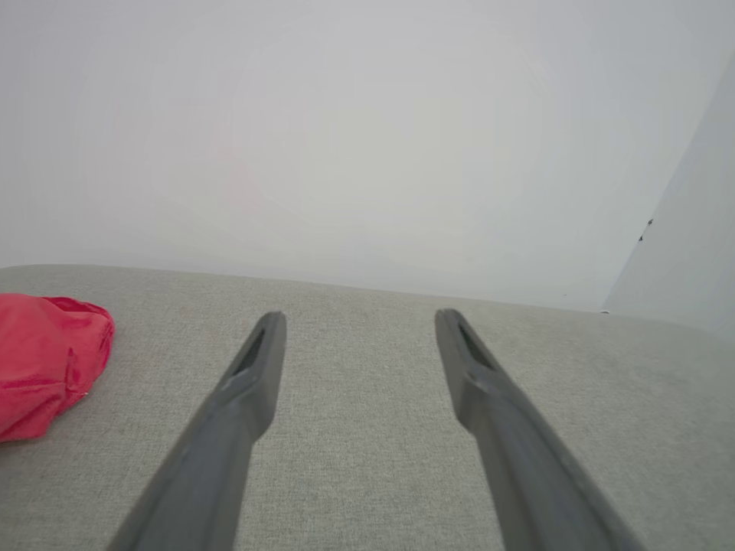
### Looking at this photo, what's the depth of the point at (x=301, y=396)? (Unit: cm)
29.0 cm

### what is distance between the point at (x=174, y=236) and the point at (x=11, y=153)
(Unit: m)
0.225 m

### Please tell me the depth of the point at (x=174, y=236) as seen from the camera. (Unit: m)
0.556 m

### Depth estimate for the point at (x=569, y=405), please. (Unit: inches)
13.0 in

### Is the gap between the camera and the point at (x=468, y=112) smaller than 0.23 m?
no

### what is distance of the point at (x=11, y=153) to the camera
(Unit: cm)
46.6 cm

